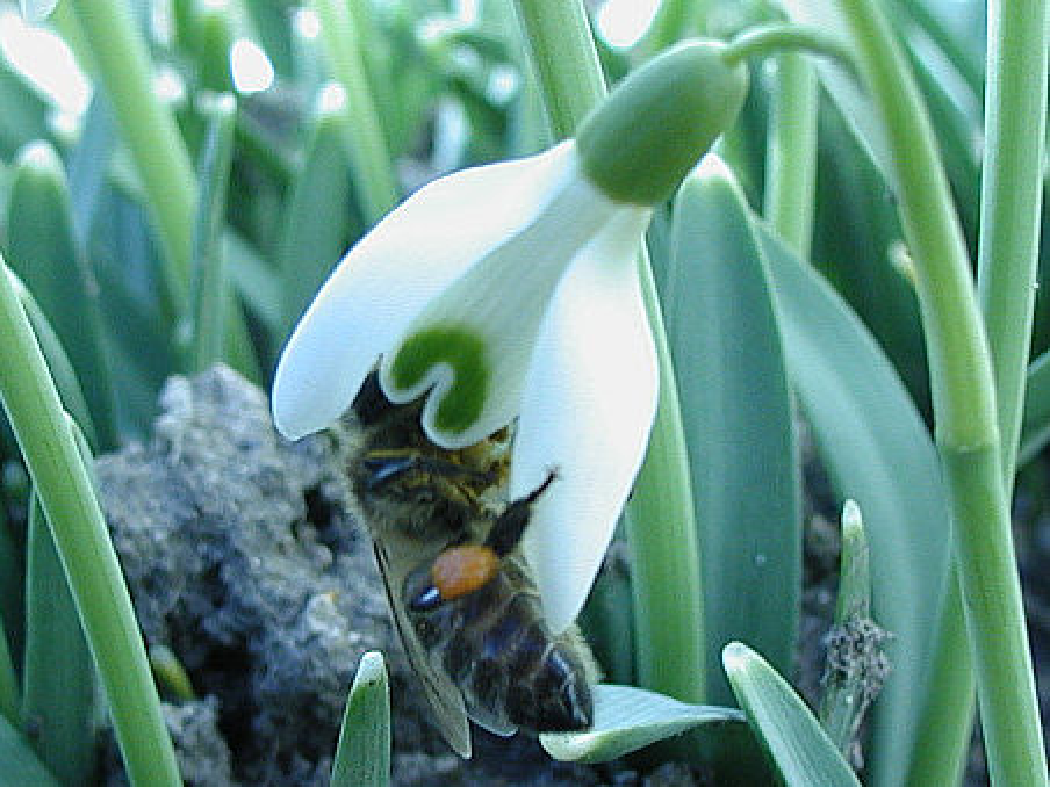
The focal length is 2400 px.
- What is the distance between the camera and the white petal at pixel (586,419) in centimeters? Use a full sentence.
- The camera sees the white petal at pixel (586,419) at a depth of 7.4 centimeters.
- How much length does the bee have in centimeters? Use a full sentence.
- The length of the bee is about 1.4 centimeters.
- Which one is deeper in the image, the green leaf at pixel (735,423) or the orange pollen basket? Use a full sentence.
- Measured from the camera, the farther of the orange pollen basket and the green leaf at pixel (735,423) is the green leaf.
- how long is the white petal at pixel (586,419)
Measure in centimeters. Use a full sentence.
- A ruler laid along the white petal at pixel (586,419) would read about 1.3 centimeters.
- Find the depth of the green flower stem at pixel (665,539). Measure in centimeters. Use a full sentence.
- Along the camera's viewing axis, the green flower stem at pixel (665,539) is 9.4 centimeters out.
